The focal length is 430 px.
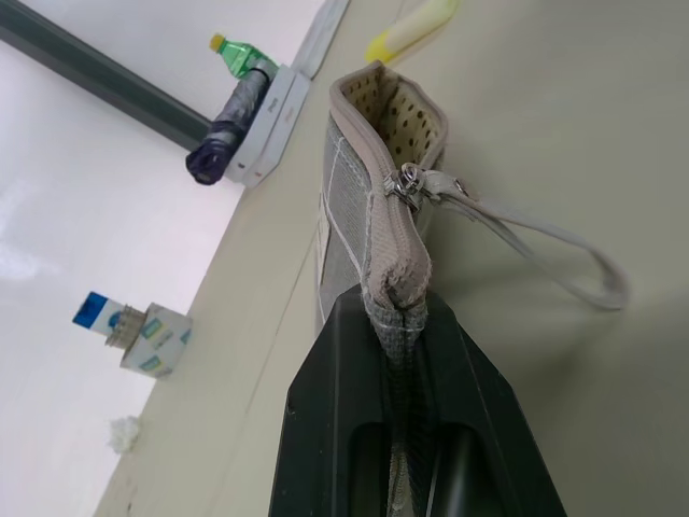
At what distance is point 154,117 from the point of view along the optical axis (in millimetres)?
883

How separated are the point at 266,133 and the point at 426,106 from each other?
0.444m

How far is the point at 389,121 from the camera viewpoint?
174mm

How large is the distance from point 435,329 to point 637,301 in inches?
2.41

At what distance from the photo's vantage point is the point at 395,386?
0.231ft

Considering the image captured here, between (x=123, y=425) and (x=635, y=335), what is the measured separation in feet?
1.940

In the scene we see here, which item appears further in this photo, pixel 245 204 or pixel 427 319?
pixel 245 204

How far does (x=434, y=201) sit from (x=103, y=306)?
0.537m

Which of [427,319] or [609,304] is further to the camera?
[609,304]

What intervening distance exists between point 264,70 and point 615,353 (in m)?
0.653

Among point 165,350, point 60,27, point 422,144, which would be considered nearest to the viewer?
point 422,144

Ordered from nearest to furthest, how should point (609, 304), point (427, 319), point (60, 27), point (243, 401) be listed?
point (427, 319), point (609, 304), point (243, 401), point (60, 27)

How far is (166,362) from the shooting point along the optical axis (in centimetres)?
53.6

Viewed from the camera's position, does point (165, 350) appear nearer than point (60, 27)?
Yes

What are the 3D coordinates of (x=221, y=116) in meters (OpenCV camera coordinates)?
(-0.169, -0.199, 0.591)

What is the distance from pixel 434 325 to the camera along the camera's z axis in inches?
2.83

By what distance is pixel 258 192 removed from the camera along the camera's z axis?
59.3cm

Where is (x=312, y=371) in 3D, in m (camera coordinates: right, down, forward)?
(-0.005, 0.017, 0.066)

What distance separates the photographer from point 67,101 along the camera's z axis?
846 mm

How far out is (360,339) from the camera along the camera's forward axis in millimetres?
69

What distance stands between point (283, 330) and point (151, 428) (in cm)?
31.5

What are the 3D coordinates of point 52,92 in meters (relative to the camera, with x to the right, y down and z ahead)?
(-0.574, -0.332, 0.836)

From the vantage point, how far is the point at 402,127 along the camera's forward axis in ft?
0.559
